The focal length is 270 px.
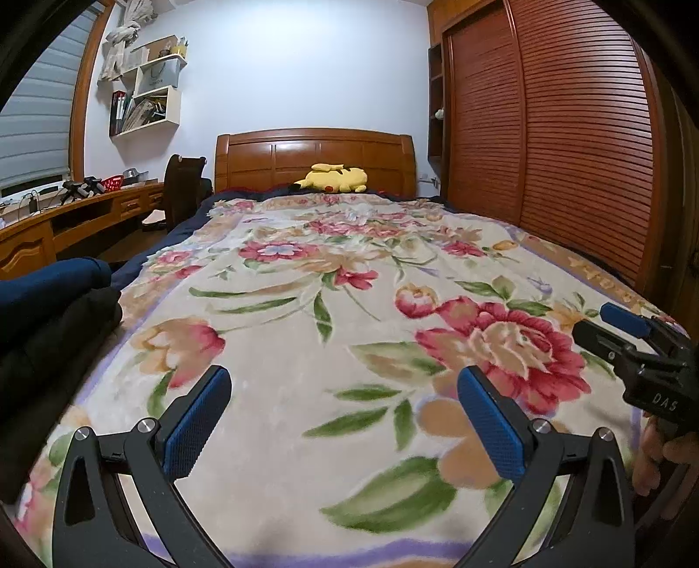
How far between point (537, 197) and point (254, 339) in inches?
44.63

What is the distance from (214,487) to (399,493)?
0.136 meters

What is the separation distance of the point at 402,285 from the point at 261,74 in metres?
1.863

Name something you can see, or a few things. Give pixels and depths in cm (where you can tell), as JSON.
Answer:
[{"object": "yellow plush toy", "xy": [333, 177], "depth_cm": 148.0}, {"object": "navy garment", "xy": [48, 283]}, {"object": "dark chair", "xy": [181, 188], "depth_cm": 102.4}, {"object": "wooden desk", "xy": [65, 218]}, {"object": "wooden headboard", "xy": [315, 154], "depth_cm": 157.5}, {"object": "floral blanket", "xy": [306, 314], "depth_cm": 38.6}]

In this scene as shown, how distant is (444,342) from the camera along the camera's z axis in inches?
12.76

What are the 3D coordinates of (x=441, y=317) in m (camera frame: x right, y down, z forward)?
(0.144, 0.033, 0.376)

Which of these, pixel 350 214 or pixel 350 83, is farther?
pixel 350 83

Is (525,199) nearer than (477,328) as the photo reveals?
No

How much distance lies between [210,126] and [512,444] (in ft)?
6.729

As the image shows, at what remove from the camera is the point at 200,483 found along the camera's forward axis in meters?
0.143

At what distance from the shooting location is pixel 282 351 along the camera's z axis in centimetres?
30.8

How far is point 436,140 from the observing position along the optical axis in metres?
1.570

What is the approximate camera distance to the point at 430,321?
0.369m

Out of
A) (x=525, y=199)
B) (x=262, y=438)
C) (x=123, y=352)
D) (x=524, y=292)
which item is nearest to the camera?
(x=262, y=438)

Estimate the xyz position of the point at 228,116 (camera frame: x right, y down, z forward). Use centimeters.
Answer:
(-78.1, -122.0, 141.6)

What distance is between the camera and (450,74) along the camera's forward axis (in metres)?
1.182

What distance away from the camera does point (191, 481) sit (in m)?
0.142

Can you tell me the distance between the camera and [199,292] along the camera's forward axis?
43.6 centimetres
